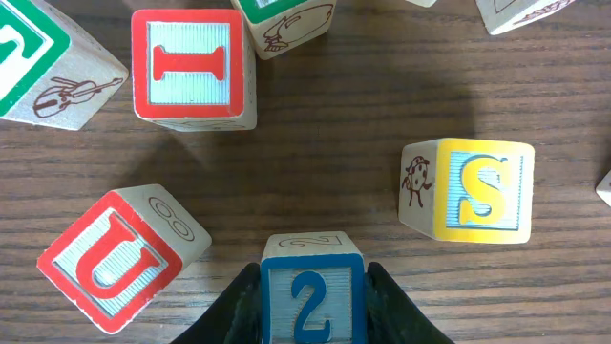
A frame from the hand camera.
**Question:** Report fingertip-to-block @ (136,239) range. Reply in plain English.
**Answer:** 50 mm away.

